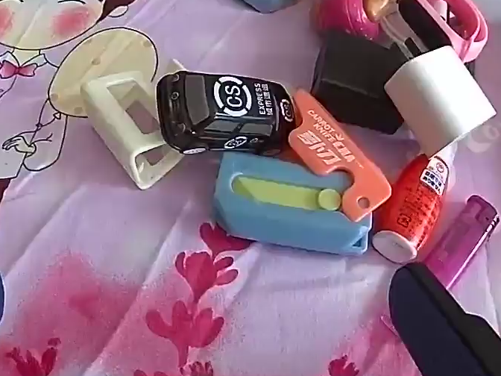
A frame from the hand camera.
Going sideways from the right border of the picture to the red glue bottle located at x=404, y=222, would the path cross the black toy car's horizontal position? No
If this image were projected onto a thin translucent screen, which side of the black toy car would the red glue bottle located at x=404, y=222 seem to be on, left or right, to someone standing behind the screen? Left
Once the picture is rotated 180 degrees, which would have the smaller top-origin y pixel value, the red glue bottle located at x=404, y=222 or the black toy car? The red glue bottle
